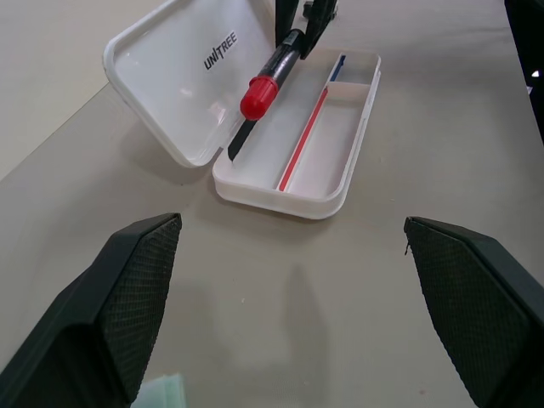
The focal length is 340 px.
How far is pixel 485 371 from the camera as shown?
0.07 m

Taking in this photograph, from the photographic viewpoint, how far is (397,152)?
9.85 inches

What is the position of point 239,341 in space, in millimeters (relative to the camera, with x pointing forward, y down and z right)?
(175, 71, -17)

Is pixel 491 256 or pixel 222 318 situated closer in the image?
pixel 491 256

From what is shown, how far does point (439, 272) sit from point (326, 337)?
0.10m

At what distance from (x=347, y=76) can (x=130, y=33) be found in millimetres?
199

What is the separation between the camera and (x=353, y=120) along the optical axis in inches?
10.94

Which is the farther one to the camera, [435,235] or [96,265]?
[435,235]

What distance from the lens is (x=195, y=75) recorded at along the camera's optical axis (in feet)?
0.76

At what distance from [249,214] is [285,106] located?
0.12 m

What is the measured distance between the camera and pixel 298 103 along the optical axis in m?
0.30

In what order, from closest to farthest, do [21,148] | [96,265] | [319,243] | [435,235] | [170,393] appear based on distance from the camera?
[96,265] < [435,235] < [170,393] < [319,243] < [21,148]

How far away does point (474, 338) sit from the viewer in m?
0.07

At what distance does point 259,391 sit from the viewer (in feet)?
0.52

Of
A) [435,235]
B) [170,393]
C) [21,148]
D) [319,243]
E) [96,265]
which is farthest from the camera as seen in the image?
[21,148]

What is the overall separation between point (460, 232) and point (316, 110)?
22.2 centimetres

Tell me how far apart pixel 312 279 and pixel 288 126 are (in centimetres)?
13.9

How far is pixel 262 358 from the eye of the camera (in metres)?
0.17

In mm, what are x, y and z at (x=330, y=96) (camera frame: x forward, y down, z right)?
(300, -98, 52)

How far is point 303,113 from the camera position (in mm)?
289

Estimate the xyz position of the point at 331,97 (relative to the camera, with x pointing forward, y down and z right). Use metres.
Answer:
(0.300, -0.097, 0.053)

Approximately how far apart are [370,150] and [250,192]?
3.90 inches

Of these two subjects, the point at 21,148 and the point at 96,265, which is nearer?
the point at 96,265
